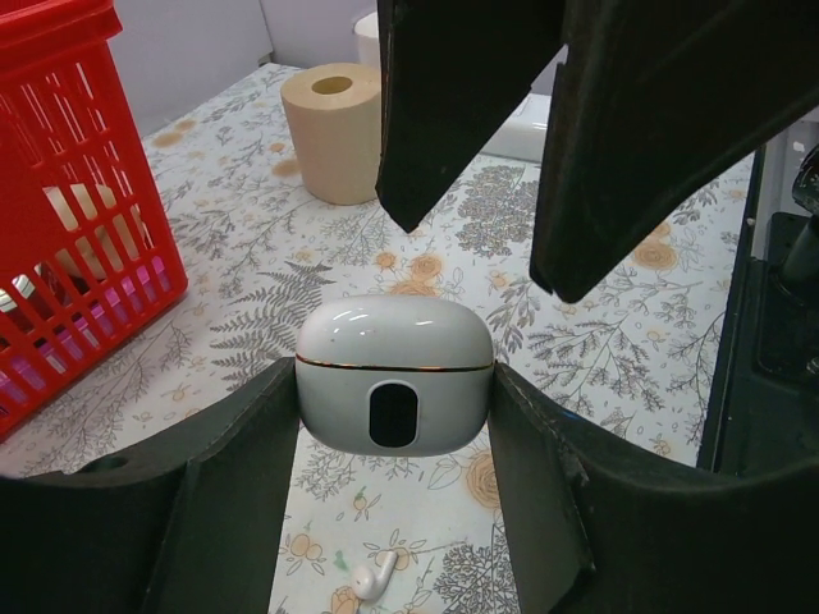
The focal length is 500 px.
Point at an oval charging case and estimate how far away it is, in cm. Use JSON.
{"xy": [393, 370], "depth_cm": 12.6}
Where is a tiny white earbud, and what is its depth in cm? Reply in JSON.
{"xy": [367, 585], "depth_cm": 27.8}
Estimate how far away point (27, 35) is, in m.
0.26
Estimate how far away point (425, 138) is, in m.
0.14
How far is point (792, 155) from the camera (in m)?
0.53
